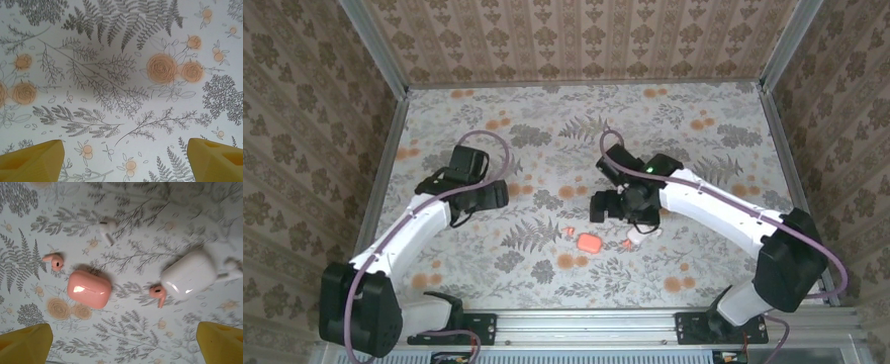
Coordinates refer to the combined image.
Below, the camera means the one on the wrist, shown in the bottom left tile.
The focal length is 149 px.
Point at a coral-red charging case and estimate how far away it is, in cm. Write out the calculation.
Position in the image: (89, 289)
Endpoints: (68, 281), (109, 297)
Span in pixels = √((109 - 68)² + (297 - 281)²) = 44 px
Actual span ≈ 5.8 cm
Depth = focal length · actual span / span in pixels = 149 · 5.8 / 44 = 19.6 cm
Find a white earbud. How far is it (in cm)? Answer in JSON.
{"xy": [107, 229], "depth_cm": 17.7}
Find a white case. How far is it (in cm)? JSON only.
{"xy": [191, 275], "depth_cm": 16.4}
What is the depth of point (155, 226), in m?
0.176
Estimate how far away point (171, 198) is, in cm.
16.4
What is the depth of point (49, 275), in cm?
22.1
